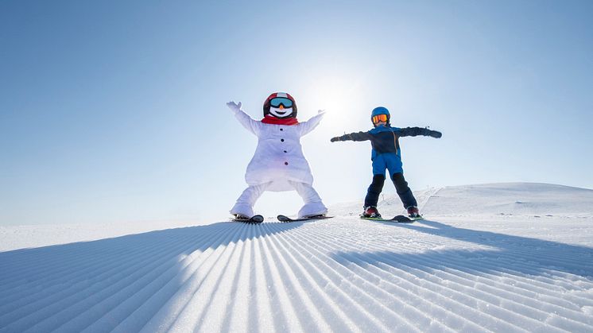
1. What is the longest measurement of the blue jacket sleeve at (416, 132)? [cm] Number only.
54
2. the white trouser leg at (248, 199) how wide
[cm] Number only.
29
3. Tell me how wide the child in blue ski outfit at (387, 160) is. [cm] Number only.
128
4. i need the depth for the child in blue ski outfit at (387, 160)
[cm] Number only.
382
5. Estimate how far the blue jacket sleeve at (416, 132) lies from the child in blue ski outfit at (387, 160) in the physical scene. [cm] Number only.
55
